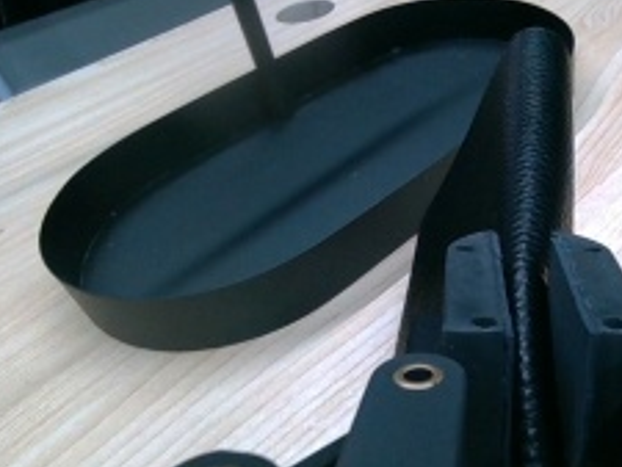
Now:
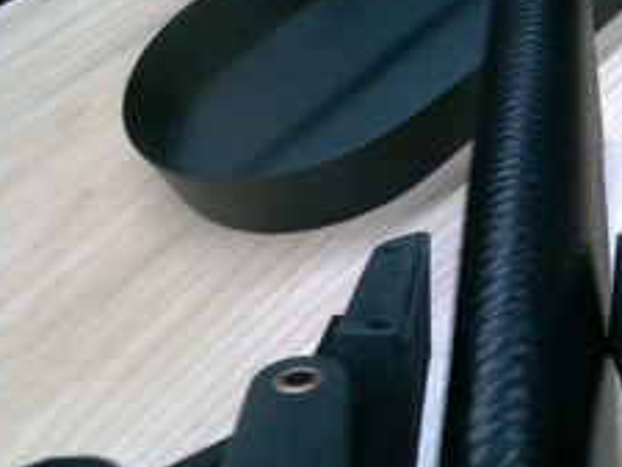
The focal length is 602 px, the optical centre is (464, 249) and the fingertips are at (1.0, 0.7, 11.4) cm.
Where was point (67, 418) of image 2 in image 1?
out of view
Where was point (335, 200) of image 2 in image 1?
[243, 319]
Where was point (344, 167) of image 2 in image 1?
[251, 288]
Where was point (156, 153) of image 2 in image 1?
[69, 273]
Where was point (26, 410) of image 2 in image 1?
out of view
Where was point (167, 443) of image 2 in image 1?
out of view
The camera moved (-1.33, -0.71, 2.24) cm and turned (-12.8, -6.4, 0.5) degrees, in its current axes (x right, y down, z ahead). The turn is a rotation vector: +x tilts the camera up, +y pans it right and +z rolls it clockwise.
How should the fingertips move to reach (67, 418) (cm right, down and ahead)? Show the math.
Match in image 1: out of view, so can't triangulate
Estimated depth ≈ 19.9 cm
Right of the camera ≈ -13.3 cm
Down from the camera ≈ 5.7 cm
From the fingertips = (right, down, depth) - fingertips = (-13.3, 5.7, 19.9) - (1.0, 0.7, 11.4) = (-14.3, 5.0, 8.5) cm
Is that point where the fingertips would close? no
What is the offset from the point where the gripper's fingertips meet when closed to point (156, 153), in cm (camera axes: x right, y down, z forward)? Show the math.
Match in image 1: (69, 273)
Lens distortion: small, but the parallax is too slight for a reliable depth
Estimated depth ≈ 25.1 cm
Right of the camera ≈ -13.0 cm
Down from the camera ≈ -4.0 cm
From the fingertips = (right, down, depth) - fingertips = (-13.0, -4.0, 25.1) - (1.0, 0.7, 11.4) = (-14.0, -4.7, 13.7) cm
Is that point where the fingertips would close? no
